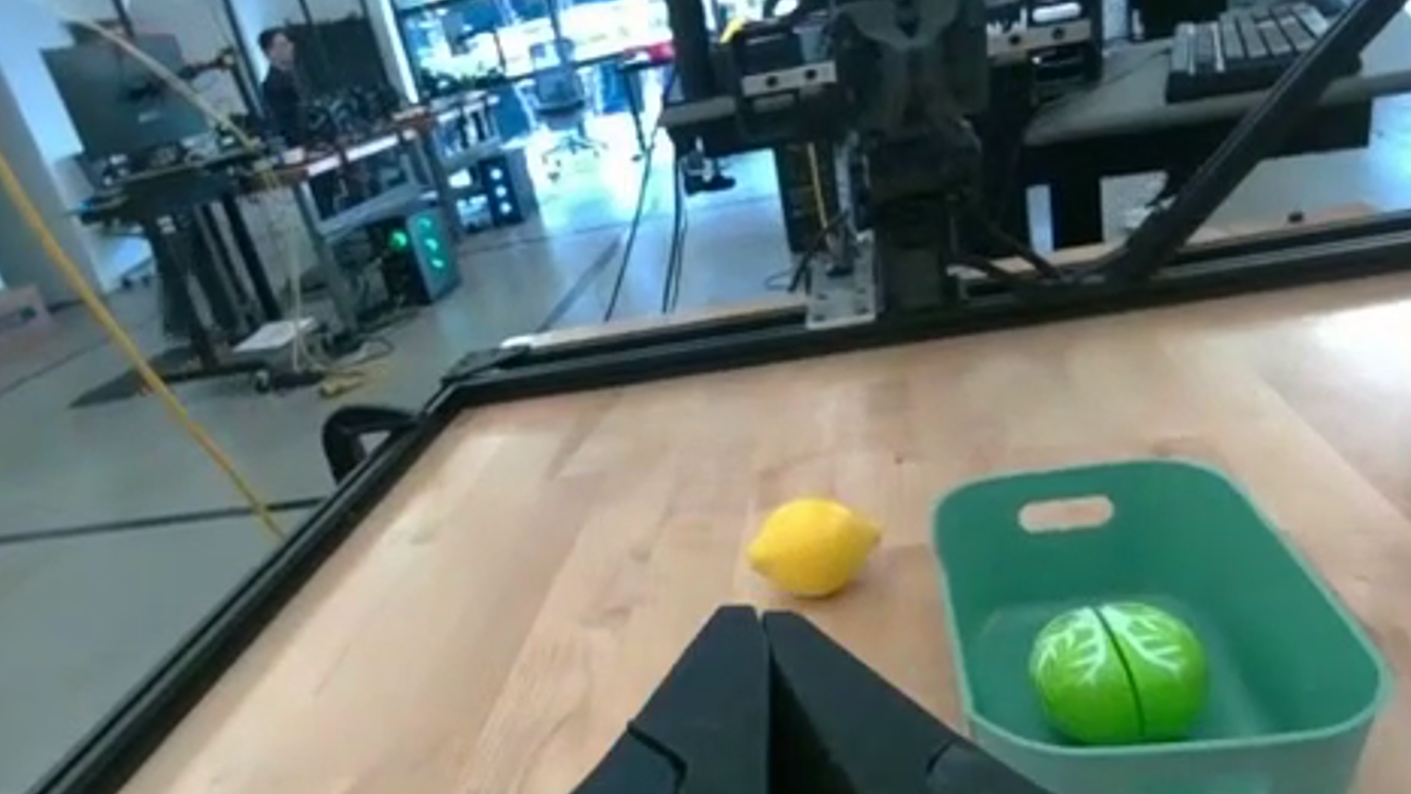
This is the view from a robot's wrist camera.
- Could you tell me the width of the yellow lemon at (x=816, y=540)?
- 44 millimeters
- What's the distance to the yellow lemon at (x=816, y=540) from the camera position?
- 416 millimeters
